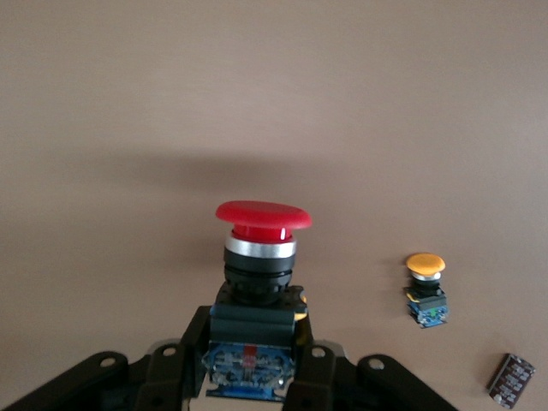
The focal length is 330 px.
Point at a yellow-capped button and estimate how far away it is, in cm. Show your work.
Location: (426, 265)
Opposite edges: (406, 264), (444, 264)
Size in the image = 444 - 406 = 38 px
Real size ~ 4.0 cm
Depth = focal length * real size / size in the image = 330 * 4.0 / 38 = 34.7 cm
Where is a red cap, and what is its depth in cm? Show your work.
Location: (261, 222)
Opposite edges: (219, 218), (308, 226)
Size in the image = sqrt((308 - 219)**2 + (226 - 218)**2) = 89 px
Real size ~ 3.7 cm
Depth = focal length * real size / size in the image = 330 * 3.7 / 89 = 13.7 cm
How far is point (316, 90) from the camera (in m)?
0.330
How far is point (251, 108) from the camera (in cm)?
32.7
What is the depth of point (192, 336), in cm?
13.0
